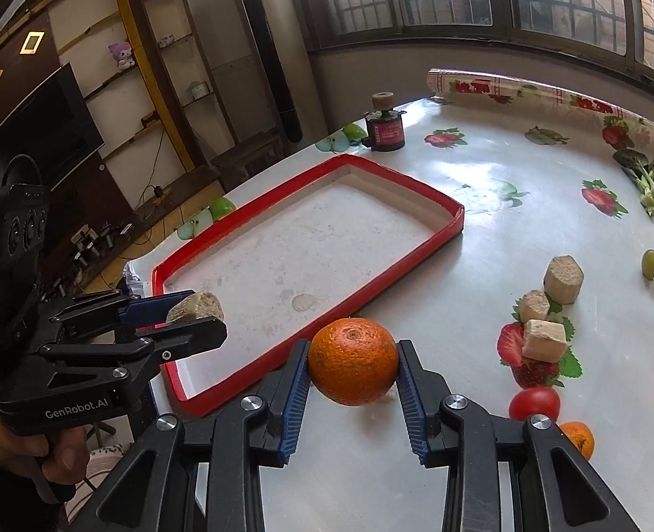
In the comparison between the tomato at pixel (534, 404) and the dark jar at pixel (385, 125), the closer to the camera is the tomato.
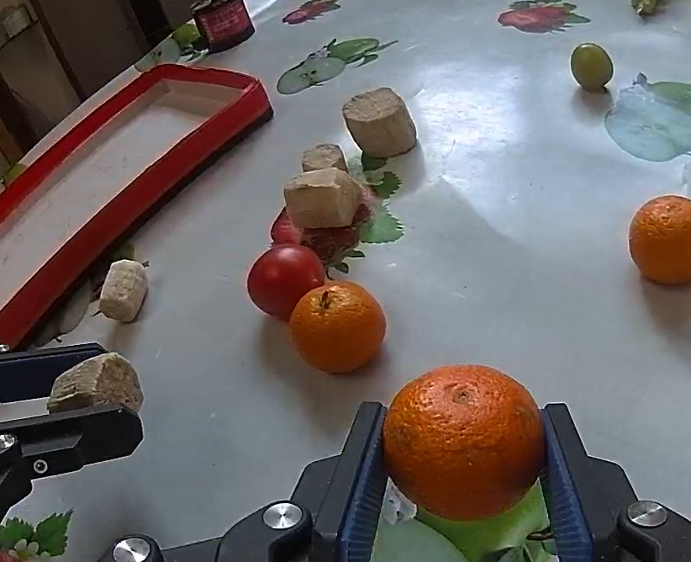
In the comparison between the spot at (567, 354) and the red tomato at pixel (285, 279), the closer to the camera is the spot at (567, 354).
